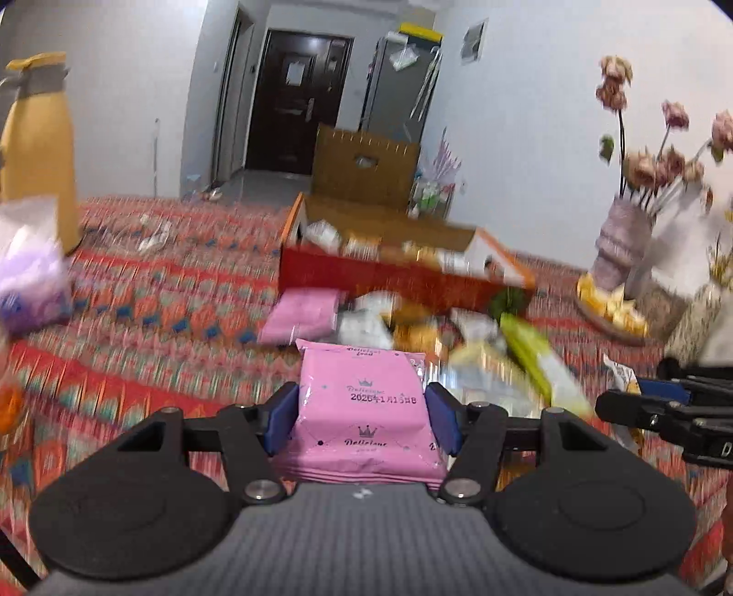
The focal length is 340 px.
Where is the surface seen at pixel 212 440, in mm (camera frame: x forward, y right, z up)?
(88, -44, -40)

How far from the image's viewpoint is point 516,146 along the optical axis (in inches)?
53.32

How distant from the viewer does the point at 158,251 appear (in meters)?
0.424

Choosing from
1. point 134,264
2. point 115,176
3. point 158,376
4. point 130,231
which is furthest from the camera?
point 115,176

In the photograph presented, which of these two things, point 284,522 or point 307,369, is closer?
point 284,522

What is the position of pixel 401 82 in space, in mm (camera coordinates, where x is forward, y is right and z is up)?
(2535, 330, 1955)

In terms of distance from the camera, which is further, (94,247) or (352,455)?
(94,247)

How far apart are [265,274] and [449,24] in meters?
3.164

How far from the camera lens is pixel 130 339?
27.1 centimetres

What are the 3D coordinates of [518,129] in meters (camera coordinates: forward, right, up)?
(1.329, 0.723, 0.823)

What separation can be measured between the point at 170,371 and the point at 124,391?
0.047m

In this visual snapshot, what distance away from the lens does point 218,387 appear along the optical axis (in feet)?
0.841

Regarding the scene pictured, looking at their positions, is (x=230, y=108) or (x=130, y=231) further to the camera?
(x=230, y=108)

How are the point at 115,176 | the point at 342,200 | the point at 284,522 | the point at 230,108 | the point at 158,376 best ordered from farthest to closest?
the point at 230,108 > the point at 115,176 > the point at 342,200 > the point at 158,376 > the point at 284,522

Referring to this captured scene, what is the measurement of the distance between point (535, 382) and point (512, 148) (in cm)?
147.0

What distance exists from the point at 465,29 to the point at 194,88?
215.9 centimetres

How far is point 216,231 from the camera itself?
521 millimetres

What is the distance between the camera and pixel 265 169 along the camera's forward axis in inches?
172.62

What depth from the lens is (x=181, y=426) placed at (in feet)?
0.267

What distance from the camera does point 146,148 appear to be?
2.154 m

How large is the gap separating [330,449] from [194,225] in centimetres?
52.4

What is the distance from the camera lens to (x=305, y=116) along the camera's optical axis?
4.094 m

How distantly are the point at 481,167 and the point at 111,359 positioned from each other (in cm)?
187.2
